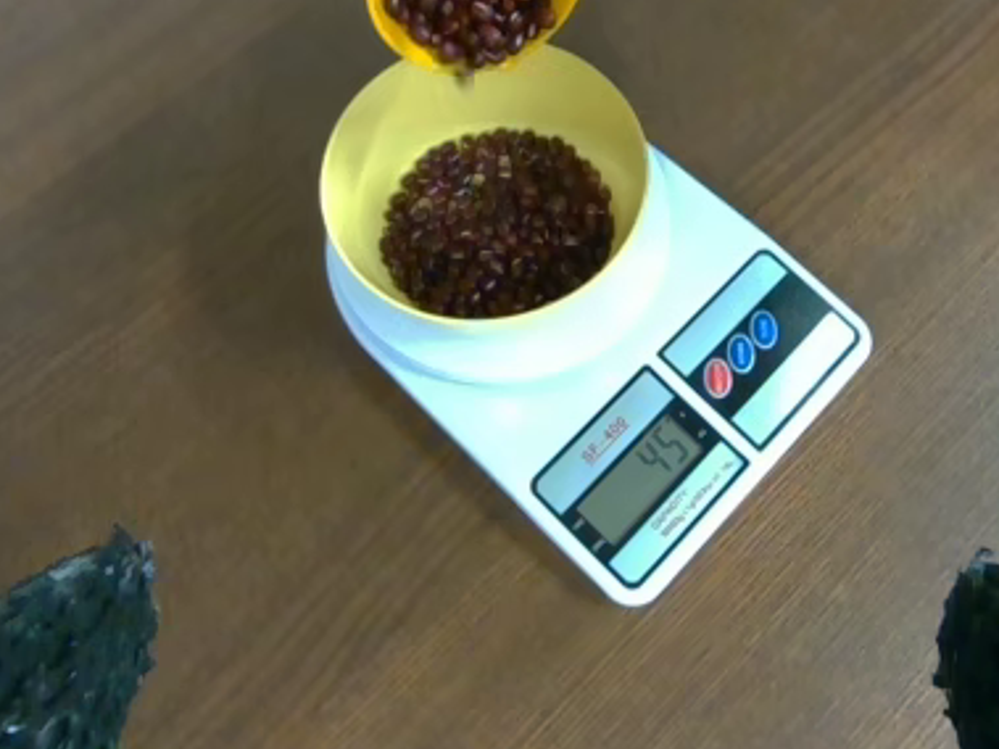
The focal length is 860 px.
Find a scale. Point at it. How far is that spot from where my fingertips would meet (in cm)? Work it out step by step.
Where the fingertips would meet: at (551, 603), depth ≈ 9.5 cm
Scale: at (631, 441), depth ≈ 33.3 cm
Forward = object depth − fingertip depth = 33.3 − 9.5 = 23.8 cm
Right of the fingertips ≈ 2.9 cm
Down from the fingertips ≈ 2.1 cm
Straight-line distance = √(forward² + right² + down²) = √(23.8² + 2.9² + 2.1²) = 24.1 cm
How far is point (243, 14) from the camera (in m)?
0.454
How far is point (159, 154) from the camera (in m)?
0.418
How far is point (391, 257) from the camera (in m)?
0.343
